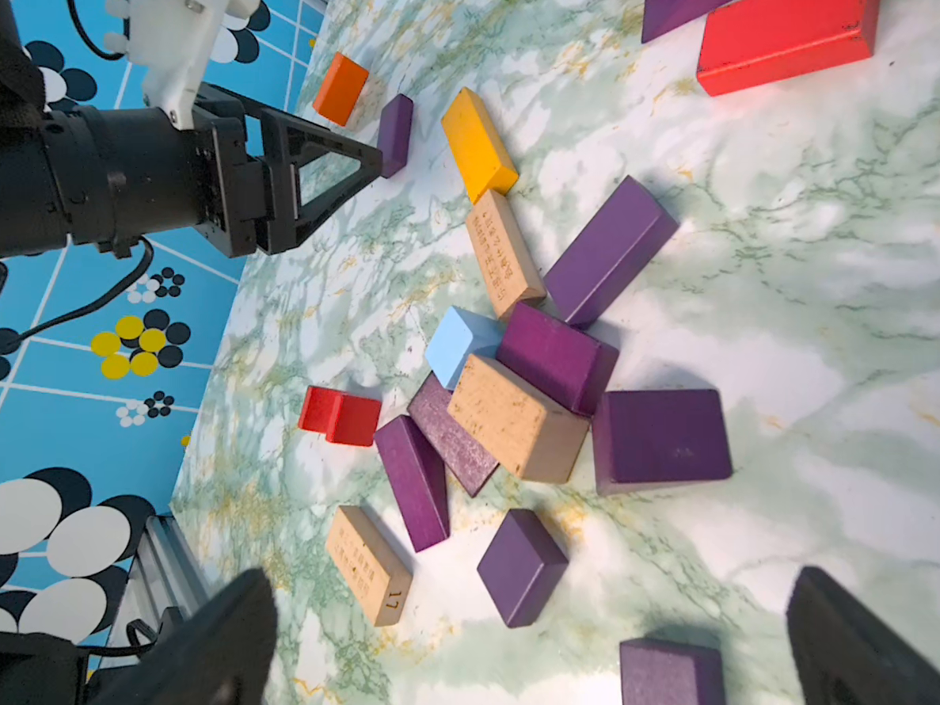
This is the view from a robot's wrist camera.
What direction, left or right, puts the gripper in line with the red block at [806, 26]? right
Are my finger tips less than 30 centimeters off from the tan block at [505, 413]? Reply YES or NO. YES
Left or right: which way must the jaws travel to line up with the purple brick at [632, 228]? right
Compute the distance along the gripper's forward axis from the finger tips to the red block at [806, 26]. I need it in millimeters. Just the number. 145
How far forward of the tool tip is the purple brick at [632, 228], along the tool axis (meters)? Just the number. 0.145
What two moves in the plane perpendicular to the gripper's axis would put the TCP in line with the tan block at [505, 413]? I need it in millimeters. left 6 / down 50
